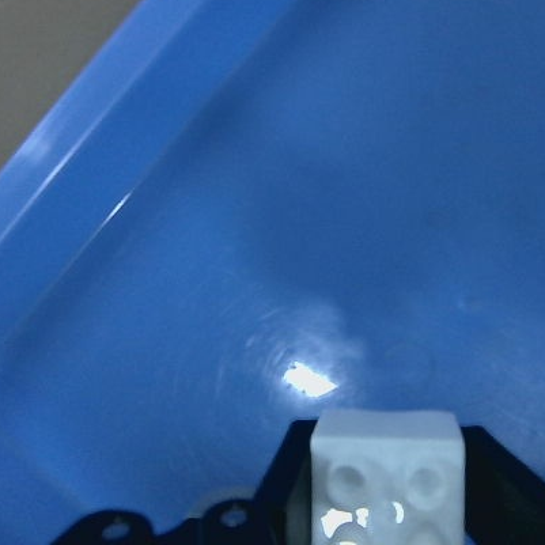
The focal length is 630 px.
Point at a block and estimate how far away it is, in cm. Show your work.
Location: (388, 469)
Opposite edges: (311, 477), (464, 477)
Size in pixels = 464 - 311 = 153 px
Physical size: about 3.1 cm
Depth = focal length * physical size / size in pixels = 630 * 3.1 / 153 = 12.8 cm
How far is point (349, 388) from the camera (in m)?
0.20
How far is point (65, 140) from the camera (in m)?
0.17
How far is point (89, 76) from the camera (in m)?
0.17
